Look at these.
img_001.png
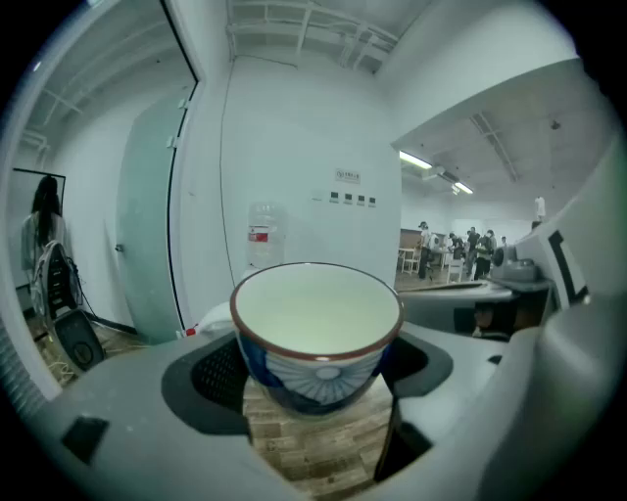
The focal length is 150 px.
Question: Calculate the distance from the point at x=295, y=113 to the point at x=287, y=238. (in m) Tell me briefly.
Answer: Just about 1.141 m.

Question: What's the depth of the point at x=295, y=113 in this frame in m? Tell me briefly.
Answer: Somewhere near 1.040 m.

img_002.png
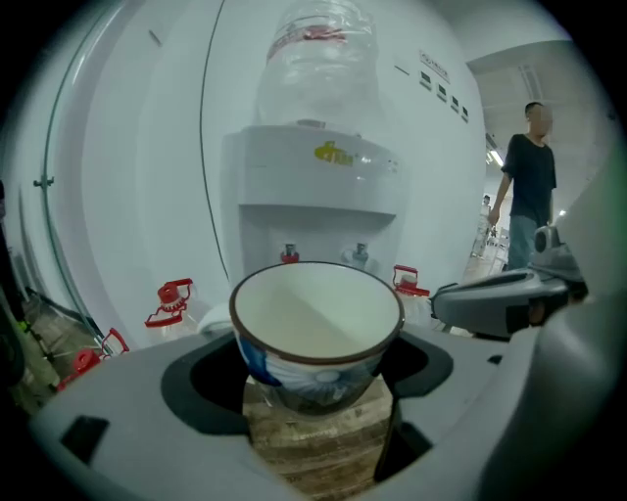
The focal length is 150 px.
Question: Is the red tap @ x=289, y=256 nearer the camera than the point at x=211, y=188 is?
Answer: Yes

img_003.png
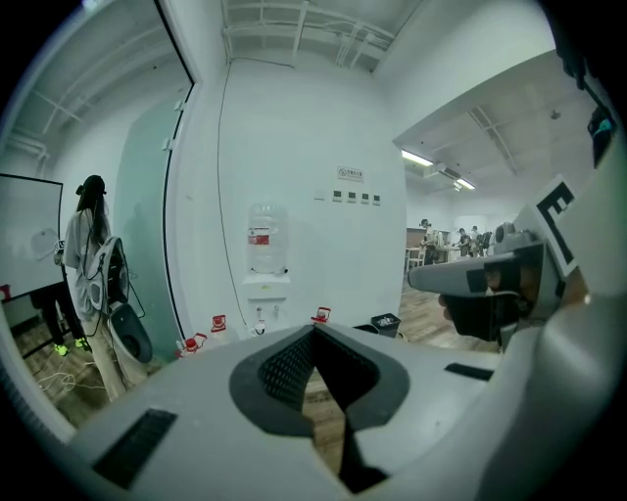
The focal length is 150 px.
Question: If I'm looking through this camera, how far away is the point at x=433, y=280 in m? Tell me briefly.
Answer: 0.132 m.

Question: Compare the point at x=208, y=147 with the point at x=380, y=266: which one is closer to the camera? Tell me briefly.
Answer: The point at x=208, y=147 is closest.

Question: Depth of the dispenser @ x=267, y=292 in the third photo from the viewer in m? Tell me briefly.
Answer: The depth is 0.846 m.

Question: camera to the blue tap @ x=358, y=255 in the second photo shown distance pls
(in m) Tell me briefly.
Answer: Close to 0.214 m.

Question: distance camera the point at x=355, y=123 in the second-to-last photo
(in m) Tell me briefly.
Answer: Approximately 0.383 m.

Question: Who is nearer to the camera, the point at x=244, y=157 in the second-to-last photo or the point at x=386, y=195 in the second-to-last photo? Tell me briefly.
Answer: The point at x=244, y=157 in the second-to-last photo is closer.

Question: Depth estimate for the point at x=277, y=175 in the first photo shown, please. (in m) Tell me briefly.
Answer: Depth: 1.089 m.

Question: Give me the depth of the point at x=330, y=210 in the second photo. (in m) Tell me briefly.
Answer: Somewhere near 0.192 m.

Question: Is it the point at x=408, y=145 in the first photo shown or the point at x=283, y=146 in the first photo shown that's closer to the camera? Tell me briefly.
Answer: the point at x=283, y=146 in the first photo shown

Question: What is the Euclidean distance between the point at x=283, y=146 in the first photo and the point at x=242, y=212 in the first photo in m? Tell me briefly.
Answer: I get 0.650 m.

